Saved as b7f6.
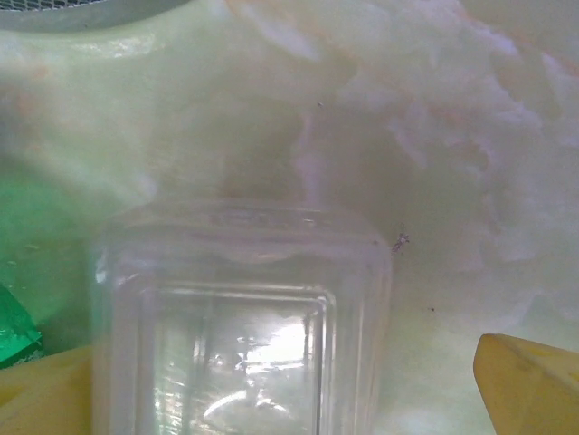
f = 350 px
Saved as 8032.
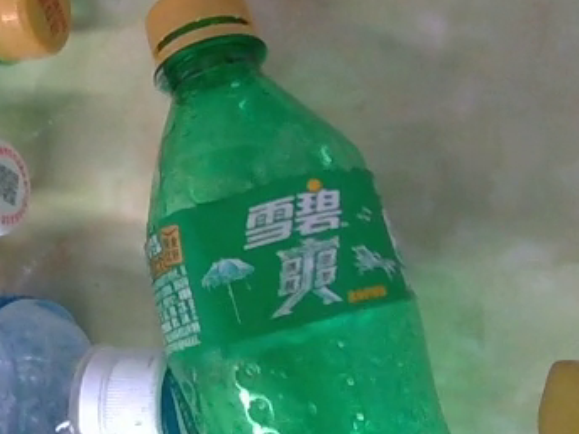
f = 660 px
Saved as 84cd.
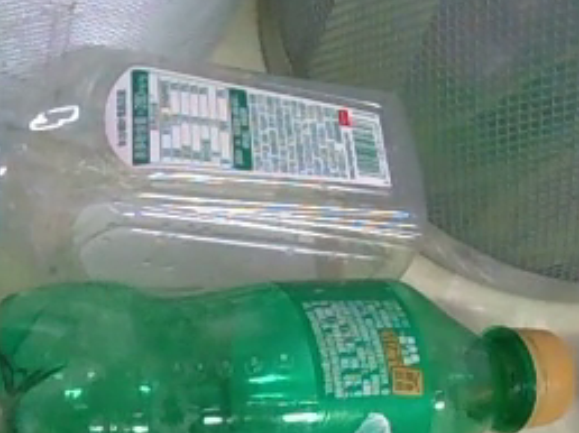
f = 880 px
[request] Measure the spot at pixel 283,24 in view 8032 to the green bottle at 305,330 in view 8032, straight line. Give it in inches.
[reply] 4.3 inches
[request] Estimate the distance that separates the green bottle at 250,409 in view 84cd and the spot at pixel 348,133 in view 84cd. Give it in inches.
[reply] 3.5 inches
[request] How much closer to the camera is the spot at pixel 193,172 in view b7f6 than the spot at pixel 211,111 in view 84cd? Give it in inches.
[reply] 4.5 inches
